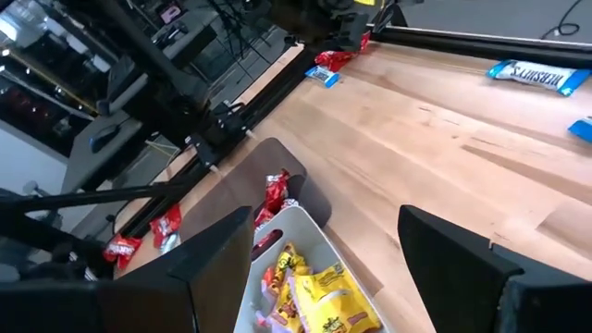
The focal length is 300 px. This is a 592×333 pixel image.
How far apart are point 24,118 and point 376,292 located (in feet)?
12.431

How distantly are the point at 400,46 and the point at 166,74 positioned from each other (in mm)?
424

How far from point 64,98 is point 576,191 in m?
3.749

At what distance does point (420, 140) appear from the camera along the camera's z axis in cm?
39.8

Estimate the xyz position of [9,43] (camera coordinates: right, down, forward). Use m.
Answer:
(-2.530, -1.059, 2.573)

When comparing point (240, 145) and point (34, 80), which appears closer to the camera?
point (240, 145)

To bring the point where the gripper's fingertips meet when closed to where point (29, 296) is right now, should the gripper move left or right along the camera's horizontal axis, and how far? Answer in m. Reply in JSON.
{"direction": "left", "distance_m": 0.042}

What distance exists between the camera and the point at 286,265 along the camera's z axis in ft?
1.145

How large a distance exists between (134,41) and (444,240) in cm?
56.0

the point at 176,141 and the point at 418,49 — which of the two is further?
the point at 176,141

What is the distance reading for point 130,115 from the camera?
3.151 feet

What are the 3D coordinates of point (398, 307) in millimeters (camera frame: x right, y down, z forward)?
(95, 139, 294)

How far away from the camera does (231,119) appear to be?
0.665 meters

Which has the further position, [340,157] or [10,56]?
[10,56]

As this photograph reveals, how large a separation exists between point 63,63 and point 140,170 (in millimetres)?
1209

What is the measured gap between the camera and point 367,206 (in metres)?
0.383

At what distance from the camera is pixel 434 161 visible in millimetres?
368

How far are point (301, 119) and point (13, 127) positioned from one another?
3.531 m

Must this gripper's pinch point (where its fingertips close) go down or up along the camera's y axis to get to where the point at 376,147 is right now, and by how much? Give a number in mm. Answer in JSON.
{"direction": "up", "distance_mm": 46}

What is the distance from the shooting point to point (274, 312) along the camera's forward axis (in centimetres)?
31.4

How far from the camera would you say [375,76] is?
53.4cm

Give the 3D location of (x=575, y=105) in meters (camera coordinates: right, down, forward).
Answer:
(0.289, -0.064, 0.312)

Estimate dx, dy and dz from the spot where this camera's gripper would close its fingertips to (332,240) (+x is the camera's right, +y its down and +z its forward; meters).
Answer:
(0.029, 0.076, 0.273)

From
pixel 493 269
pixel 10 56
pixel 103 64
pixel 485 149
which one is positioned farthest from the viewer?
pixel 10 56

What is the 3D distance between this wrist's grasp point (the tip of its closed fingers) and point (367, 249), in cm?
26.1

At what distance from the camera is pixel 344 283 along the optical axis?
1.049 feet

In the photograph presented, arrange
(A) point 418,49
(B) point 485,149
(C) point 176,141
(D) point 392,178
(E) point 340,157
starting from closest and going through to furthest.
1. (B) point 485,149
2. (D) point 392,178
3. (E) point 340,157
4. (A) point 418,49
5. (C) point 176,141
